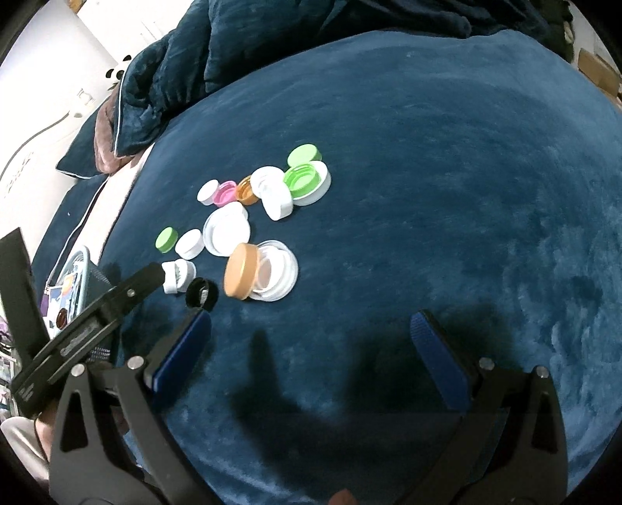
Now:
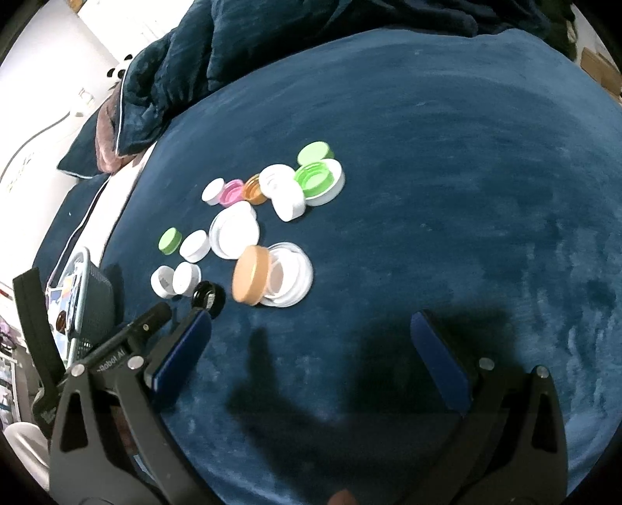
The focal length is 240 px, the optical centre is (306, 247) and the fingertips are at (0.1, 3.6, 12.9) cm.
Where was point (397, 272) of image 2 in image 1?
[380, 267]
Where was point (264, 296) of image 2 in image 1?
[253, 290]
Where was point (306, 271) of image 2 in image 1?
[291, 267]
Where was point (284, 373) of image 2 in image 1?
[272, 363]
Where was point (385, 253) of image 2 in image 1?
[370, 249]
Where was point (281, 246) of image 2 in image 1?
[269, 244]
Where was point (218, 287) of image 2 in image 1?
[211, 283]
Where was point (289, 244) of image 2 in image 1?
[276, 242]
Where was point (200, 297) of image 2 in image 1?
[195, 293]
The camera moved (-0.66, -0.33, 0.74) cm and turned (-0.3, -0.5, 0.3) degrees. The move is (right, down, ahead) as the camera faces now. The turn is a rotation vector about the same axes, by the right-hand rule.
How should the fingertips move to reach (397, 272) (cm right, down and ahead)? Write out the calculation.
Match in image 1: (380, 267)
Lens distortion: too large to triangulate
Depth ≈ 12.7 cm
Right of the camera ≈ 5.1 cm
Down from the camera ≈ 1.4 cm
Offset = (right, down, depth) - fingertips = (5.1, 1.4, 12.7) - (0.1, 3.6, 12.9) = (5.0, -2.2, -0.2) cm
Between the fingers? no
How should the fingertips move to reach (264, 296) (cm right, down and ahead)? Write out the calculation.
Match in image 1: (253, 290)
Lens distortion: small
Corrected for the turn = (253, 290) rotated by (0.3, 0.5, -0.3) degrees = (255, 289)
Disparity in x = 255 - 264 = -9 px, too small to triangulate
Depth ≈ 14.2 cm
Right of the camera = (x - centre x) × depth / focal length = (264 - 306) × 14.2 / 240 = -2.5 cm
Down from the camera = (y - centre y) × depth / focal length = (296 - 247) × 14.2 / 240 = 2.9 cm
Offset = (right, down, depth) - fingertips = (-2.5, 2.9, 14.2) - (0.1, 3.6, 12.9) = (-2.6, -0.7, 1.3) cm
Between the fingers? maybe
